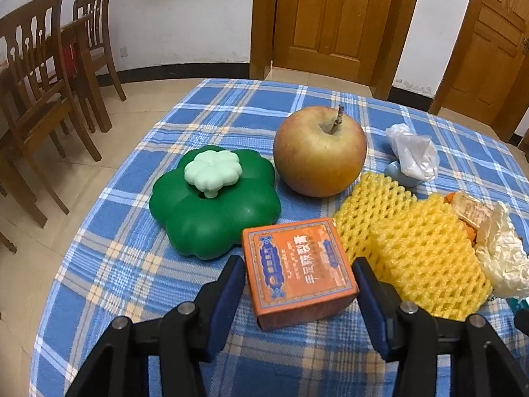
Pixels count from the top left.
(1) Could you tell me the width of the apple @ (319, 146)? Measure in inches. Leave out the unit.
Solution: 2.6
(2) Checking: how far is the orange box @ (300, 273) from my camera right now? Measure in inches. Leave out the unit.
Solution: 4.1
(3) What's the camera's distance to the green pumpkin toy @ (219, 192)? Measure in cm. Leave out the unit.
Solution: 14.8
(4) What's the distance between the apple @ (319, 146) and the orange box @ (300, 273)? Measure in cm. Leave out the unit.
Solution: 8.3
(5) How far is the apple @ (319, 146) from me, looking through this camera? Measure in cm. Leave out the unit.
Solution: 15.2
